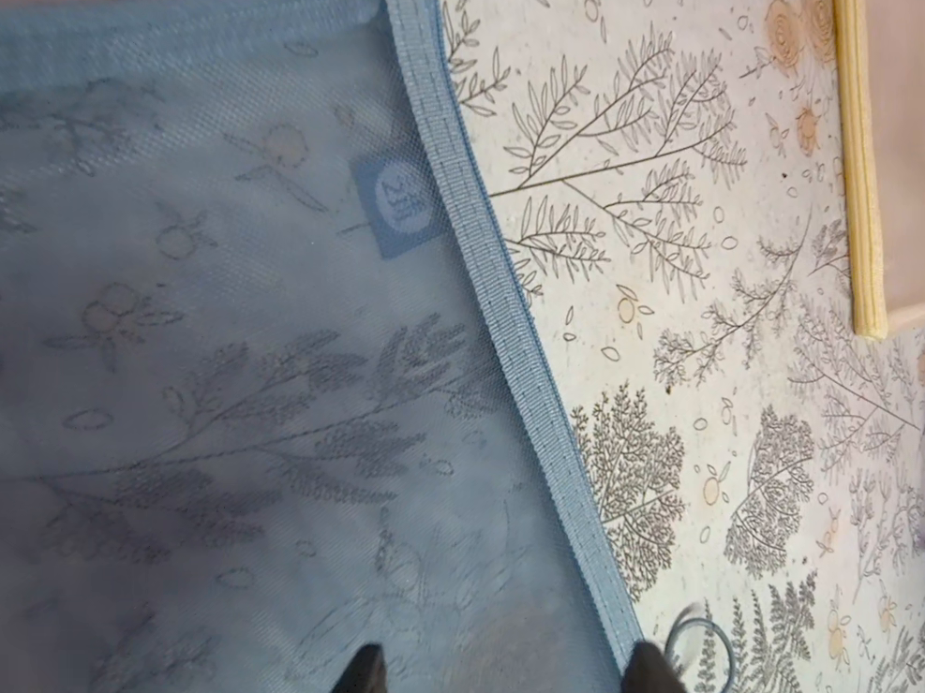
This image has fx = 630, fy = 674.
- Which horizontal and vertical shift centers the end effector on the small square blue tag at (397, 191)? Use a full sentence.
- You point straight at the small square blue tag at (397, 191) after moving 1.1in left and 1.8in up.
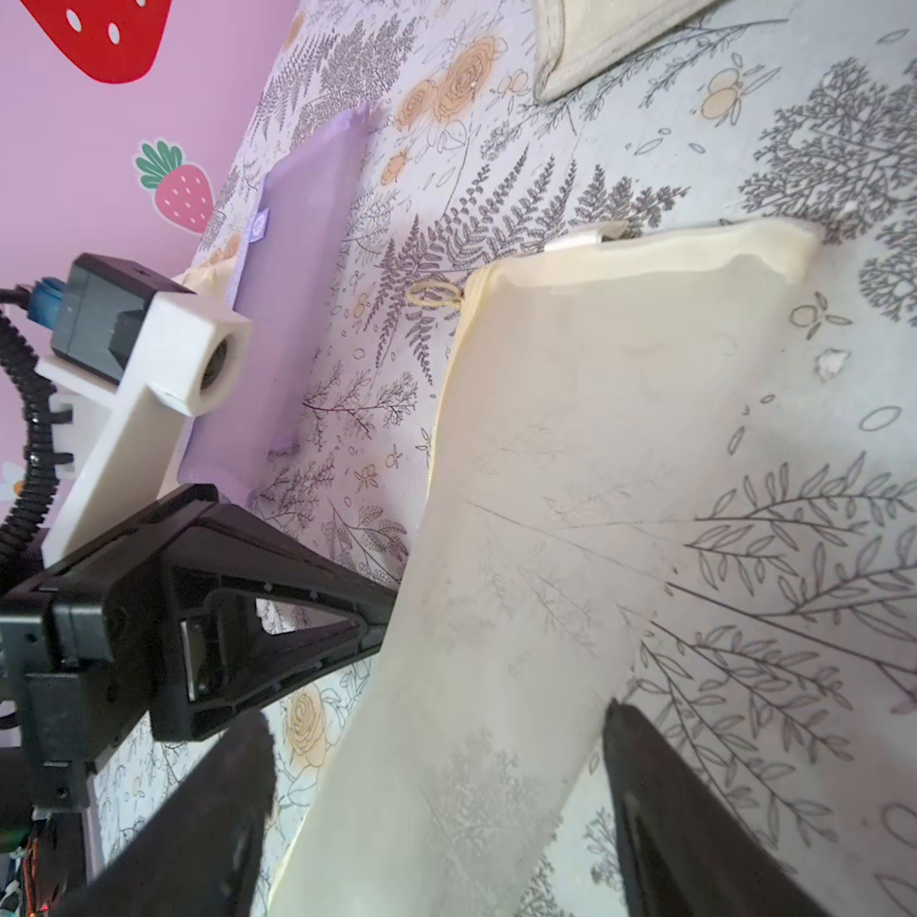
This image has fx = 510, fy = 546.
- Which horizontal and vertical shift centers the end effector on the purple pencil pouch at (299, 224)? Use a full sentence.
- You point straight at the purple pencil pouch at (299, 224) after moving 3.4in left and 2.4in up.
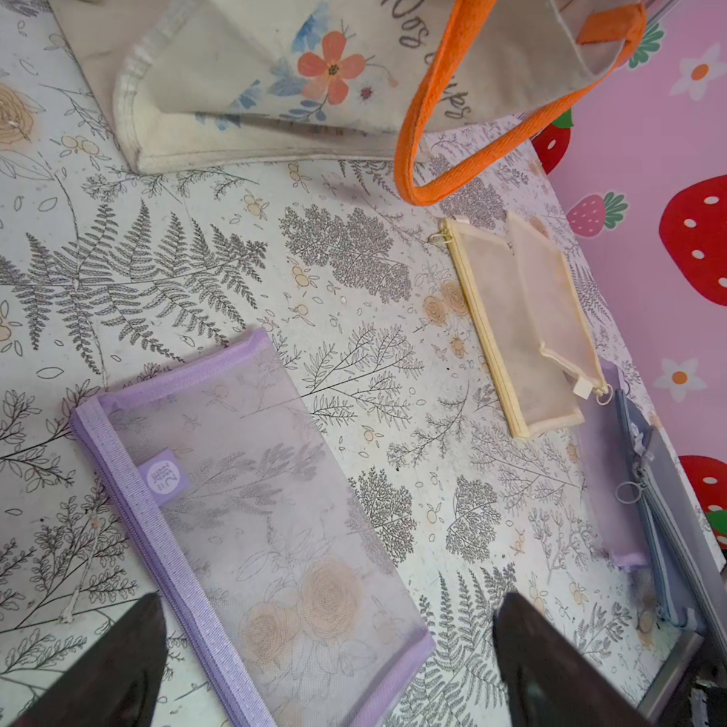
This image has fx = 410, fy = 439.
- Which horizontal and vertical shift centers the end effector on the canvas bag at (220, 82)? Use a full sentence.
- You point straight at the canvas bag at (220, 82) after moving 2.8in left and 5.0in up.
